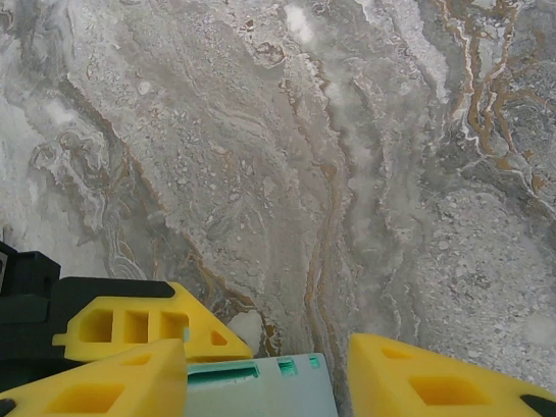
The range from the camera to the point at x=216, y=297 is 21.4cm.
Along the camera's viewing axis, the point at x=93, y=103 is 28.9cm out.
The camera is separated from the point at x=170, y=15 by 28.3cm.
